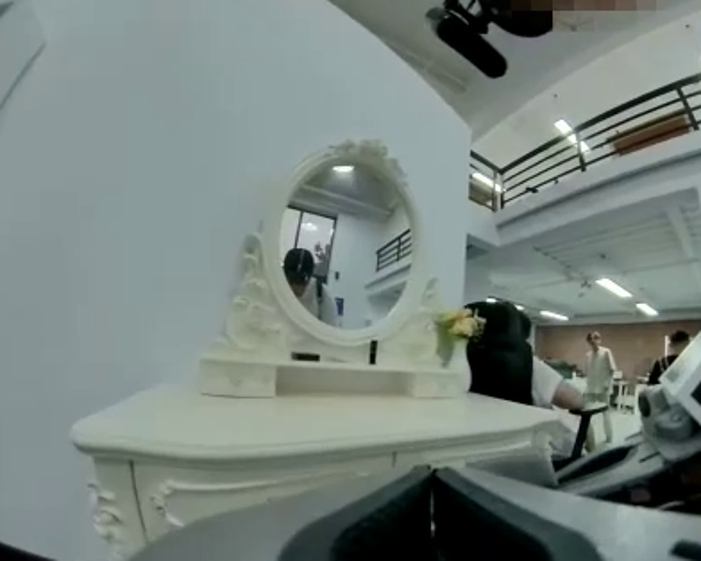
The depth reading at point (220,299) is 29 inches.
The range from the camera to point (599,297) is 147 inches.
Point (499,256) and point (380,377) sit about 141 inches from each other.
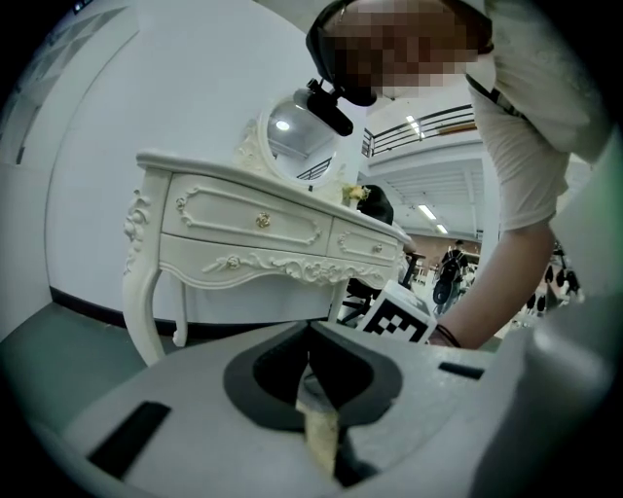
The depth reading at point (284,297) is 34 inches.
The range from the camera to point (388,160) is 103 inches.
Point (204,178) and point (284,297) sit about 30 inches from each other.
